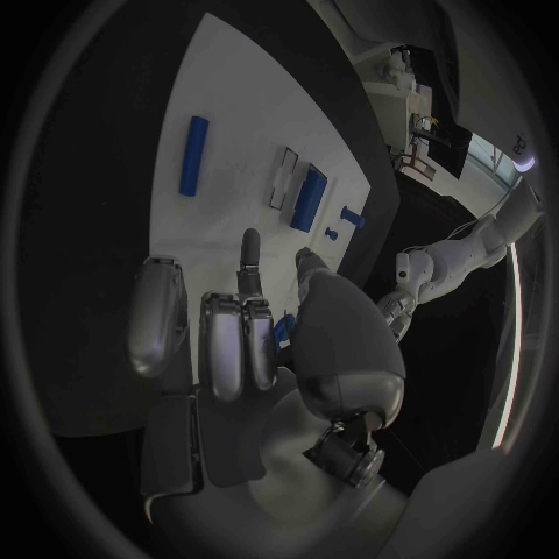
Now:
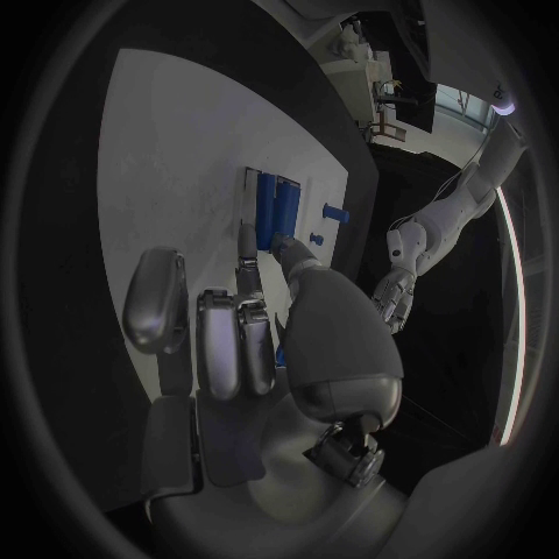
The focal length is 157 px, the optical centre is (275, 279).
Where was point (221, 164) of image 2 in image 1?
[267, 138]
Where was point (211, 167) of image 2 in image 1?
[259, 137]
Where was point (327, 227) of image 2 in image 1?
[343, 227]
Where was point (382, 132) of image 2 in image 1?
[412, 164]
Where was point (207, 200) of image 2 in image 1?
[250, 163]
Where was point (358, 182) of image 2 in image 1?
[378, 200]
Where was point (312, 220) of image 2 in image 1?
[330, 217]
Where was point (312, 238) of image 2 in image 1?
[328, 232]
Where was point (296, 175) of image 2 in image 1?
[325, 171]
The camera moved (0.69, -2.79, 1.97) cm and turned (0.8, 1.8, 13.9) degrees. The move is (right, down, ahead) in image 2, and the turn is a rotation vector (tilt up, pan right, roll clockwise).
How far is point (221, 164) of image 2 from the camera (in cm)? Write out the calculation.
Same point in image 1: (267, 138)
Lens distortion: too large to triangulate
Depth ~ 11.7 cm
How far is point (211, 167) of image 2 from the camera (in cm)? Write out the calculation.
Same point in image 1: (259, 137)
Lens distortion: too large to triangulate
Depth ~ 11.1 cm
